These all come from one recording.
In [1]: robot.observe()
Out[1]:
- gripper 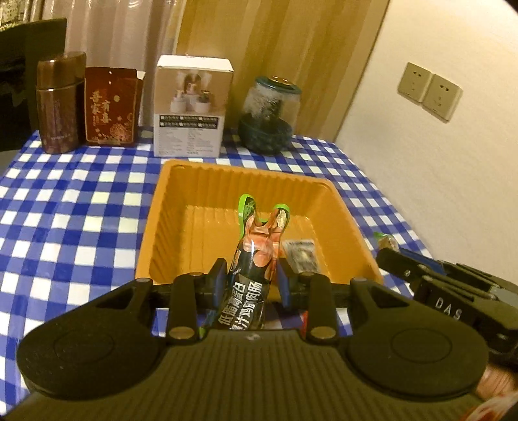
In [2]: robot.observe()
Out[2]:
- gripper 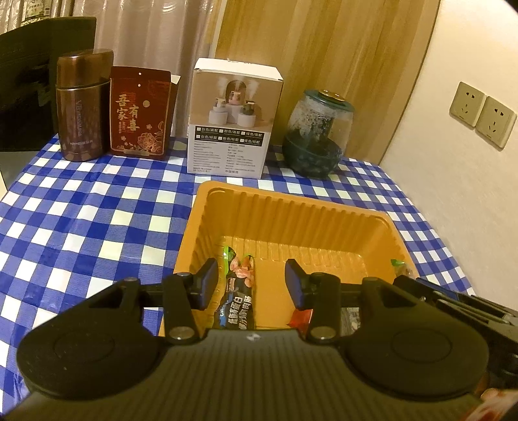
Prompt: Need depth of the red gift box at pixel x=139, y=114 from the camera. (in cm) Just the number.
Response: 35.7

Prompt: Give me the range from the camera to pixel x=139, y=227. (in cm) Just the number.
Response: 29.4

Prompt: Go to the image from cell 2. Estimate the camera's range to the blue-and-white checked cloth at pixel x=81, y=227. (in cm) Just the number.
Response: 26.2

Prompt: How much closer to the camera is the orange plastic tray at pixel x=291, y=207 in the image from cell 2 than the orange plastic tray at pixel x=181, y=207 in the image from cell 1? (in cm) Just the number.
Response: 5.0

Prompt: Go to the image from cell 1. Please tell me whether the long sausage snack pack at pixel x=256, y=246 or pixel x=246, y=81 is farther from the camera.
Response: pixel x=246, y=81

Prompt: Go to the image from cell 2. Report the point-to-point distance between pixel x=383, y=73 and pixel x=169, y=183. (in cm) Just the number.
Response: 54.5

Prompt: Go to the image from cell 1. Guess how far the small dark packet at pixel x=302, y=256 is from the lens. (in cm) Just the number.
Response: 31.6

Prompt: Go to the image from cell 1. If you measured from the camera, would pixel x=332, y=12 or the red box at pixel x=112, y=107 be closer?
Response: red box at pixel x=112, y=107

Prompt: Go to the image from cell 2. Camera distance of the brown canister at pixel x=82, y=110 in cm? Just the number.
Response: 31.1

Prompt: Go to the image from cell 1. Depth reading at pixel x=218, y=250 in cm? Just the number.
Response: 32.1

